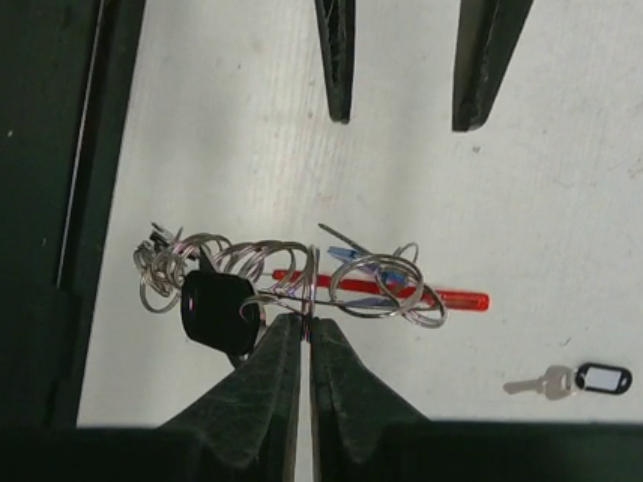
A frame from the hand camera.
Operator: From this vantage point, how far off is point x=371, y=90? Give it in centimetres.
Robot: About 37.8 cm.
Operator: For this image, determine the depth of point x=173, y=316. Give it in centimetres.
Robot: About 36.2 cm.
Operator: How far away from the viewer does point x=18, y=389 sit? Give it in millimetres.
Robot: It's 345 mm away.
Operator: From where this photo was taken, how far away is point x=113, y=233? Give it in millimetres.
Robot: Somewhere near 350 mm.
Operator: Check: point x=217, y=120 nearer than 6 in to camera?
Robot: no
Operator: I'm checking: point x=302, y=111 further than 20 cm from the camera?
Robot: yes
